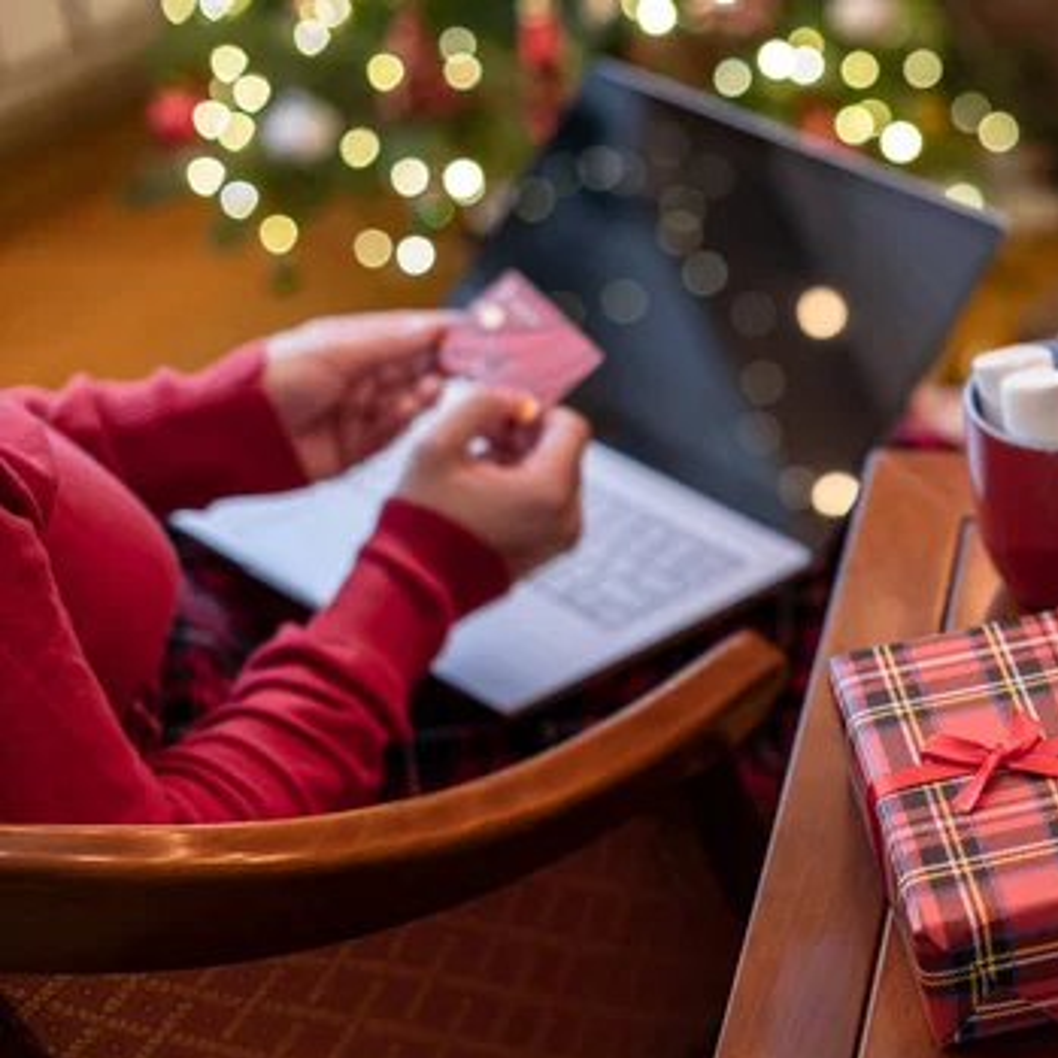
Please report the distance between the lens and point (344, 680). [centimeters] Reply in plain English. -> Point (344, 680) has a depth from the camera of 146 cm.
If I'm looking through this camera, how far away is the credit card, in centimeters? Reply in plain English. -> The distance between the camera and the credit card comes out to 164 cm.
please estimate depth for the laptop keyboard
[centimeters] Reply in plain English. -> In this image, the depth of the laptop keyboard is roughly 171 cm.
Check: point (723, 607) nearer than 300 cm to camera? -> yes
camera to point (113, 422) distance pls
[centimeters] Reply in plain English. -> The depth at point (113, 422) is 157 cm.
